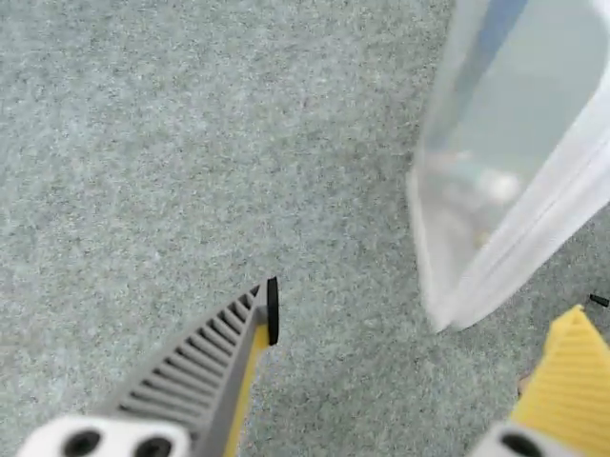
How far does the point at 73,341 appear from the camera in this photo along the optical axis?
0.280m

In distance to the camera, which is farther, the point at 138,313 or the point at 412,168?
the point at 412,168

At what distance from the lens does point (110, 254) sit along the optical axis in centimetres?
29.1

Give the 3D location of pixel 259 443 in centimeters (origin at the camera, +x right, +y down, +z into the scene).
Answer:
(-2.3, 14.4, 28.3)

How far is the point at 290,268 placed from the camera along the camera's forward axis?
30.1 cm

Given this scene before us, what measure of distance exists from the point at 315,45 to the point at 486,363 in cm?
26.2

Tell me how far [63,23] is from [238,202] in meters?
0.183

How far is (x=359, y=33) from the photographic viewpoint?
33.5 cm

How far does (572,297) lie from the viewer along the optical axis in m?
0.317

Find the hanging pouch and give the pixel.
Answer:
(515,152)

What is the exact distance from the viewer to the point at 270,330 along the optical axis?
116mm

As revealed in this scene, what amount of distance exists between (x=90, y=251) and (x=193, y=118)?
0.116m

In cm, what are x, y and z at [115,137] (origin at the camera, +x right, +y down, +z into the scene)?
(-12.5, -5.9, 30.4)

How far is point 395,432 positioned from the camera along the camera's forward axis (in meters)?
0.292

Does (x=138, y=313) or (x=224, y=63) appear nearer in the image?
(x=138, y=313)

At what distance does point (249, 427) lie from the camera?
0.284 meters

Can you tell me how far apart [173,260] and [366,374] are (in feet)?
0.499
